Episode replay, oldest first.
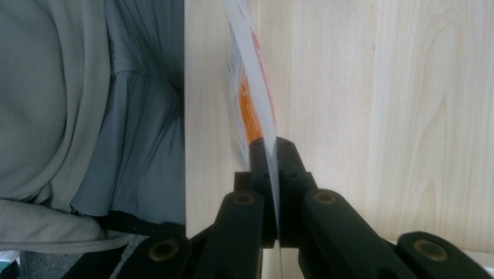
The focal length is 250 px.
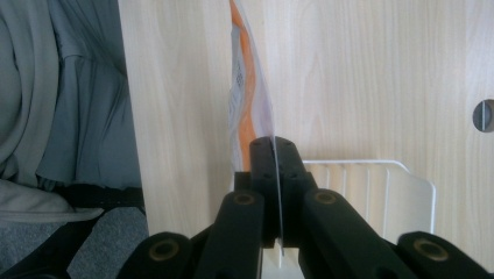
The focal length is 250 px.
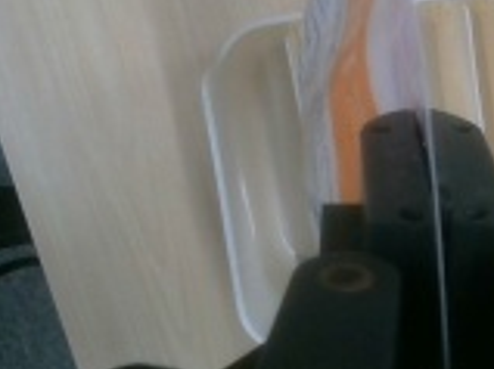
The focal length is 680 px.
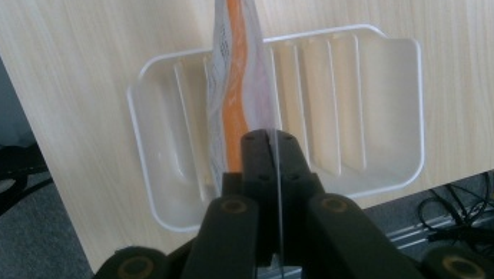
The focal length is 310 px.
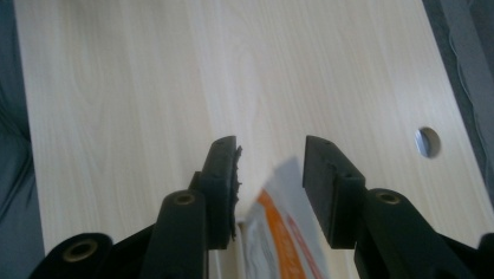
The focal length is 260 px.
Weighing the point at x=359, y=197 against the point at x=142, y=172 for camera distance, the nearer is the point at x=359, y=197.
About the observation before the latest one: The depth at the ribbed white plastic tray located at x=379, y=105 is 31.1 cm.
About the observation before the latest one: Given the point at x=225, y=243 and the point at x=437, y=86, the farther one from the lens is the point at x=437, y=86.
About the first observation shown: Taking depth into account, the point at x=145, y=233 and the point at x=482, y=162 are 47.5 cm apart.
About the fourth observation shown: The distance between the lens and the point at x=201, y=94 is 32.2 cm.
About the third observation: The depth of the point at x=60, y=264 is 38.9 cm.
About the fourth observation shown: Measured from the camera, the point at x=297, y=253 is 8.1 cm away.
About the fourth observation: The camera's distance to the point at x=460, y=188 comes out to 118.8 cm.
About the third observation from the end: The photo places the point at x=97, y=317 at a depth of 39.3 cm.
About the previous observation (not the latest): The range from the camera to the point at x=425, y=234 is 118.5 cm.
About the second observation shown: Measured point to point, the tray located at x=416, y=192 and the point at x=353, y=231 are 30.9 cm apart.
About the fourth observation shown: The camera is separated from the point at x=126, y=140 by 32.2 cm.
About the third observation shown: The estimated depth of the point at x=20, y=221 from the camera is 54.5 cm.
